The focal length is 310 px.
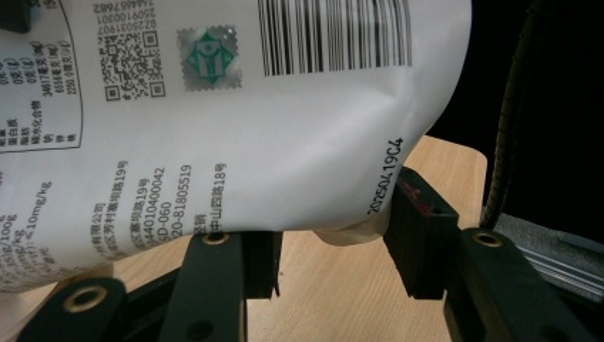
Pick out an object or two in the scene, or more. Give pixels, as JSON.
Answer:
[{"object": "barcode", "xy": [335, 34]}, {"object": "pouch", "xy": [235, 143]}]

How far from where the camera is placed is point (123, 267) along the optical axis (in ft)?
0.83
